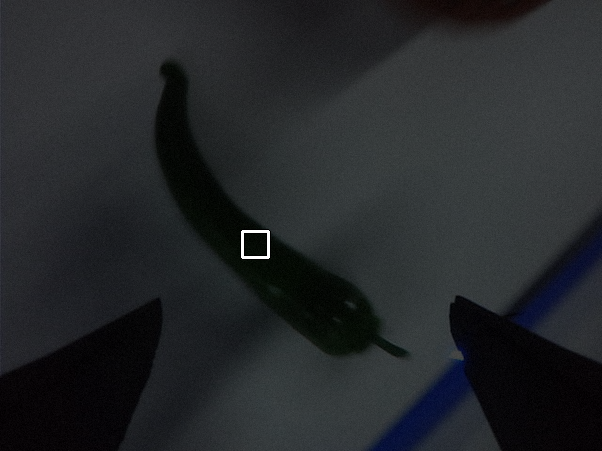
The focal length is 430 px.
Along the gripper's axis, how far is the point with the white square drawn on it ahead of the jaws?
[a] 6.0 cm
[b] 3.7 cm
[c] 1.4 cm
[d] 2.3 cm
a
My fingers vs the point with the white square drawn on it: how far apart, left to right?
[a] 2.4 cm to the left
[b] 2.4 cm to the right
a
